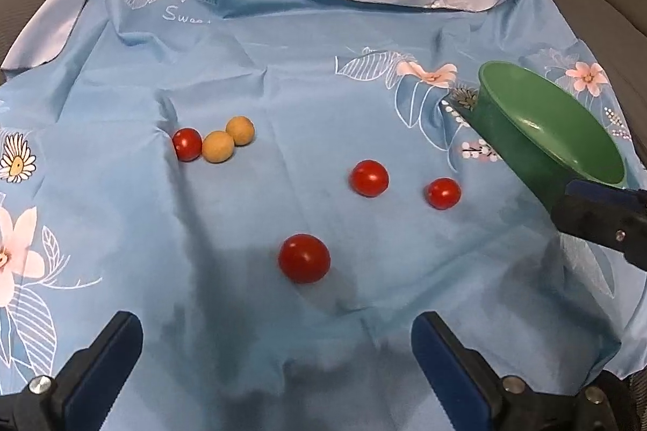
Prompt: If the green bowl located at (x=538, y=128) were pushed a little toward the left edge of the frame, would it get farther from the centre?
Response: no

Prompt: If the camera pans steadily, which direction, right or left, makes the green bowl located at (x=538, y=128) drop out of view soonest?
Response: left

